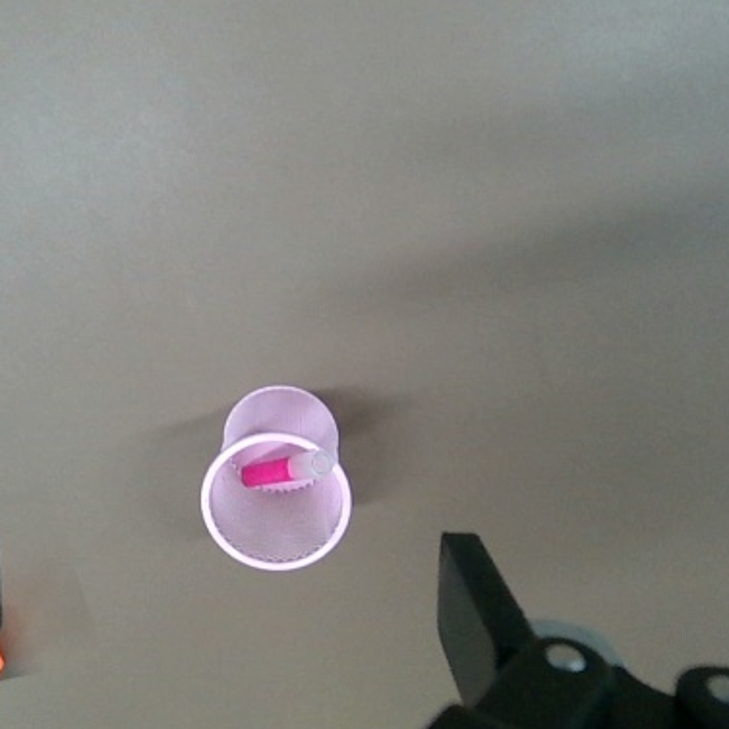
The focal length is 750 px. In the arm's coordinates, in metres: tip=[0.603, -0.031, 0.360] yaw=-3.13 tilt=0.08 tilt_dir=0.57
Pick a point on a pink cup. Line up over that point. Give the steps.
Pink cup: at (277, 528)
Where the gripper would land: (292, 314)
Gap right in the image ≈ -0.011 m
Gap up in the image ≈ -0.139 m
Image right, in the arm's axes = (cos(yaw), sin(yaw)) = (cos(-3.13), sin(-3.13)) = (-1.000, -0.012)
Image up, in the arm's axes = (-sin(yaw), cos(yaw)) = (0.012, -1.000)
Move = gap right × image right + gap up × image up = -0.011 × (-1.000, -0.012) + (-0.139) × (0.012, -1.000) = (0.009, 0.139) m
New position = tip + move = (0.603, -0.031) + (0.009, 0.139) = (0.612, 0.108) m
Length of the move = √(0.009² + 0.139²) = 0.139 m
Lined up to begin with (within 0.02 m)? 0.139 ≥ 0.02, so no
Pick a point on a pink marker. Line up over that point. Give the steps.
Pink marker: at (298, 466)
Where the gripper would land: (292, 314)
Gap right in the image ≈ 0.006 m
Gap up in the image ≈ -0.078 m
Image right, in the arm's axes = (cos(yaw), sin(yaw)) = (cos(-3.13), sin(-3.13)) = (-1.000, -0.012)
Image up, in the arm's axes = (-sin(yaw), cos(yaw)) = (0.012, -1.000)
Move = gap right × image right + gap up × image up = 0.006 × (-1.000, -0.012) + (-0.078) × (0.012, -1.000) = (-0.007, 0.078) m
New position = tip + move = (0.603, -0.031) + (-0.007, 0.078) = (0.596, 0.047) m
Length of the move = √((-0.007)² + 0.078²) = 0.078 m
Lined up to begin with (within 0.02 m)? 0.078 ≥ 0.02, so no
